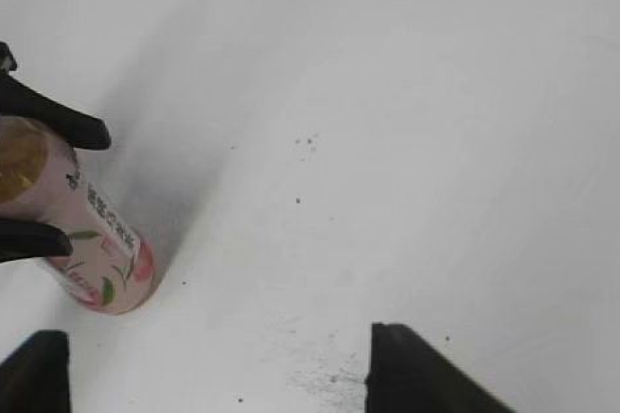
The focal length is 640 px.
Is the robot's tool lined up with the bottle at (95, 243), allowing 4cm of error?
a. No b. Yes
a
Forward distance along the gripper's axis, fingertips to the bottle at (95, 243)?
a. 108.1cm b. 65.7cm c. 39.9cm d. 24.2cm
d
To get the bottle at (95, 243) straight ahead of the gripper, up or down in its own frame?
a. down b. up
a
